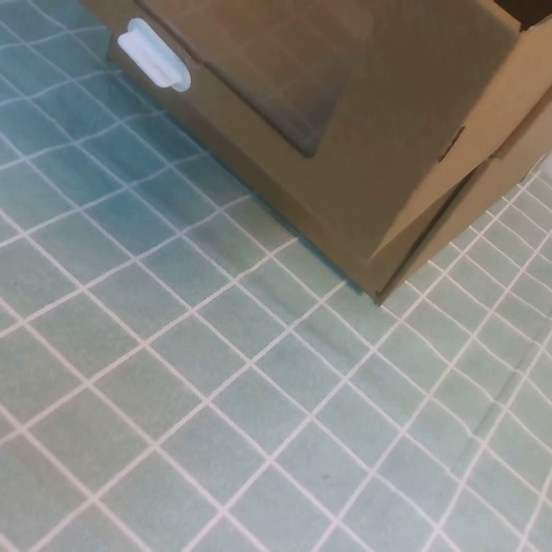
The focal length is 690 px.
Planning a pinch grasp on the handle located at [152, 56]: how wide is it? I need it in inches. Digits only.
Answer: 0.6
